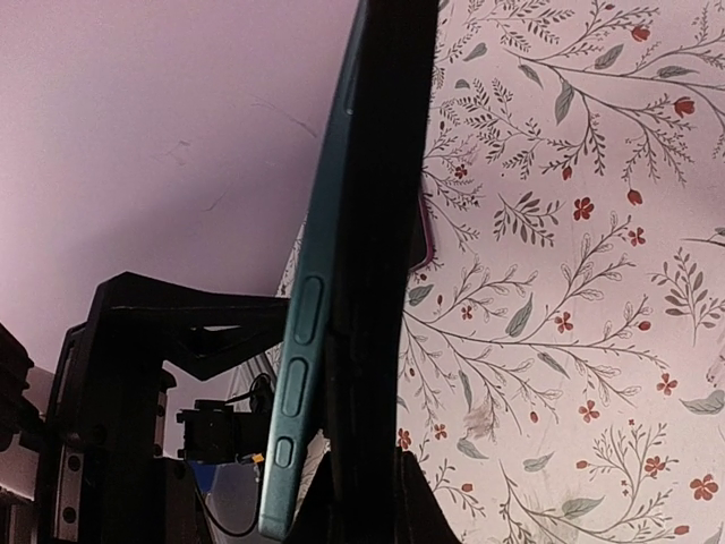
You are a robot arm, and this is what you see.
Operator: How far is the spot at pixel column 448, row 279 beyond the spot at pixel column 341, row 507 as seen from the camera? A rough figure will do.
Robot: 27 cm.
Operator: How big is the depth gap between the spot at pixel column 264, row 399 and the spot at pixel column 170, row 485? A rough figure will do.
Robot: 44 cm.
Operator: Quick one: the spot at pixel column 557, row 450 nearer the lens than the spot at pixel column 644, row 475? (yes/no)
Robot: no
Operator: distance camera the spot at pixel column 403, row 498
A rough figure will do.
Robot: Looks like 7 cm.
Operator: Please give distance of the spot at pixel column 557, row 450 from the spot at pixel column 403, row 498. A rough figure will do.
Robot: Looks like 21 cm.
